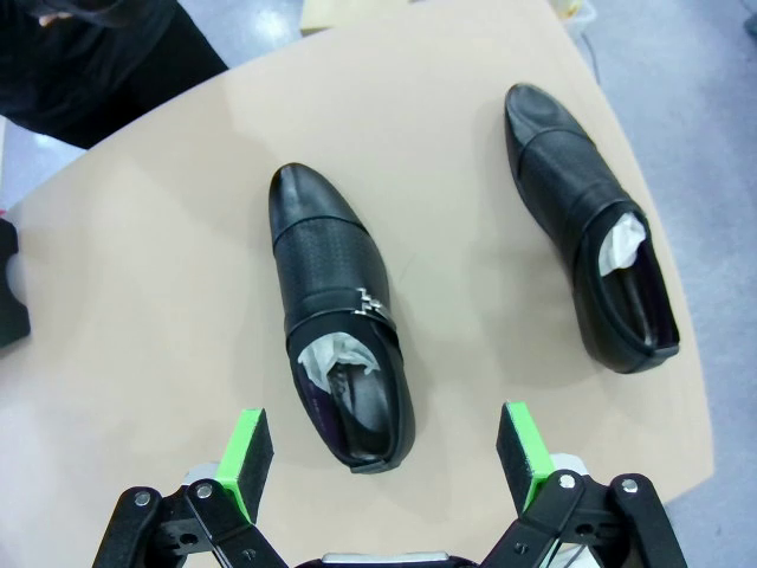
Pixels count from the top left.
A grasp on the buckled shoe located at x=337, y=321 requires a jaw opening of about 7.7 cm.
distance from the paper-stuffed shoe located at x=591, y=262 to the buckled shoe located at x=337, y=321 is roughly 18.6 cm
